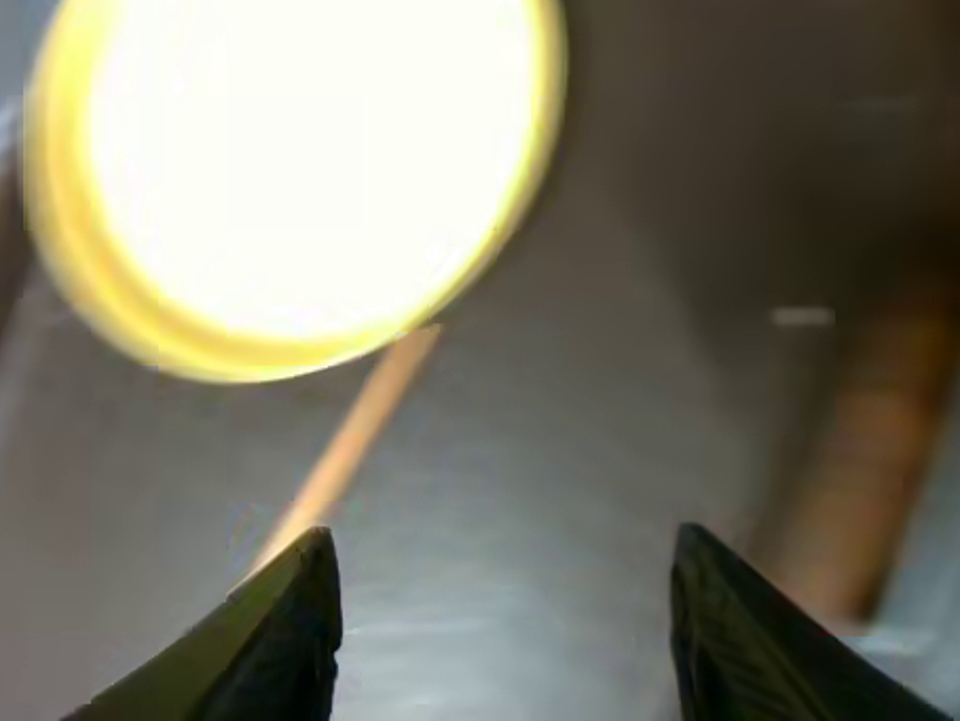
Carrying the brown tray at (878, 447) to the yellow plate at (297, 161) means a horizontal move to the left in the frame.
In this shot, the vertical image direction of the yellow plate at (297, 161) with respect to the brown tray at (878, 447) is up.
